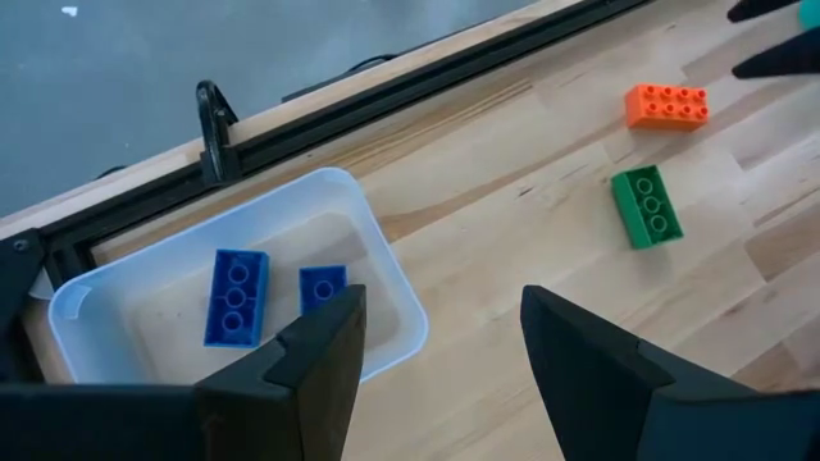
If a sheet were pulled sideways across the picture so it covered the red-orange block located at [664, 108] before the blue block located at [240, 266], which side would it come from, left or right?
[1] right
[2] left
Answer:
1
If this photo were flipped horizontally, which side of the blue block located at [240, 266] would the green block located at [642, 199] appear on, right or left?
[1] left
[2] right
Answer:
1
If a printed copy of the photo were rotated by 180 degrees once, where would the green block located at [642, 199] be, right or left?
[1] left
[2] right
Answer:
1
